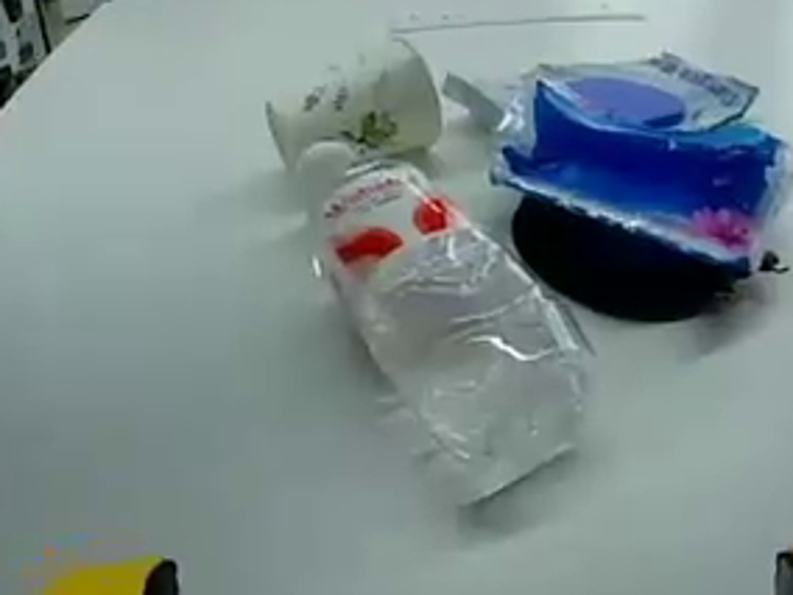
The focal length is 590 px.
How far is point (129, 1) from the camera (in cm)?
81.2
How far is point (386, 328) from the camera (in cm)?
18.8
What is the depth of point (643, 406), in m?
0.209
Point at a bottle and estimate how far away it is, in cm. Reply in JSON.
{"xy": [487, 358], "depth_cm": 17.9}
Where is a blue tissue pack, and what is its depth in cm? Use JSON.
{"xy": [646, 149], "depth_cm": 26.3}
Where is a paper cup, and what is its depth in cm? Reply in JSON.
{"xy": [375, 101], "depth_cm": 28.9}
